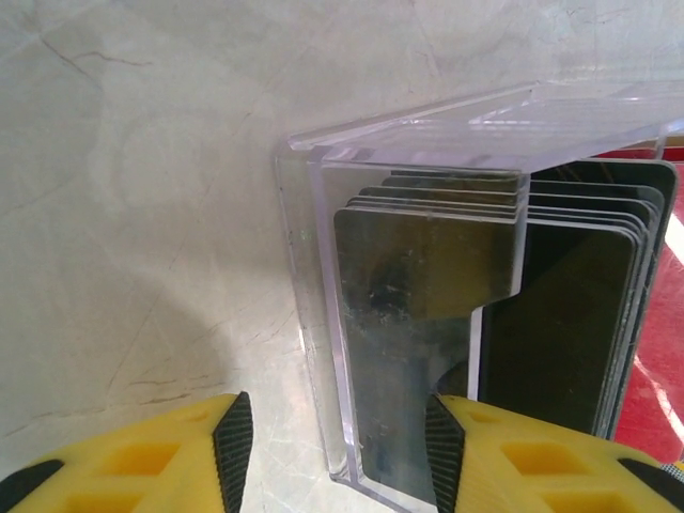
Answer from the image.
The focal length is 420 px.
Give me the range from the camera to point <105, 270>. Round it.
around 8 cm
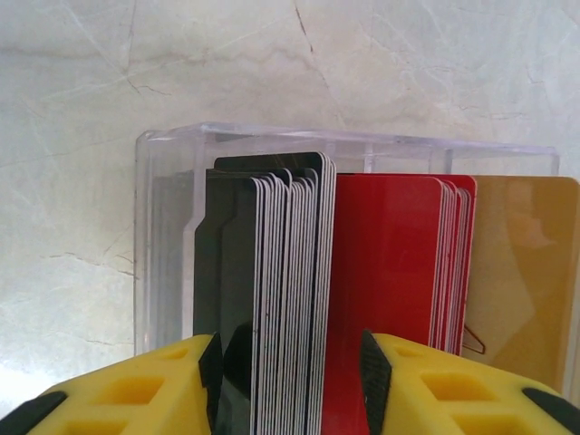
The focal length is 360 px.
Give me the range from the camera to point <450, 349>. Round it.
around 10 cm
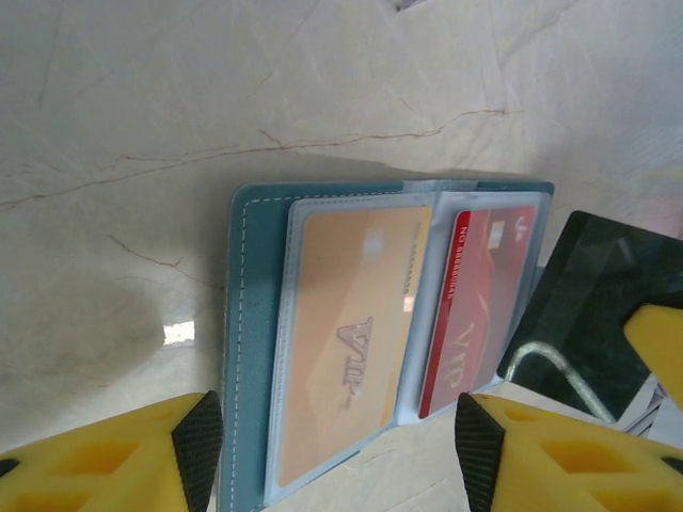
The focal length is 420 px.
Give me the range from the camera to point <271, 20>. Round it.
around 10 cm
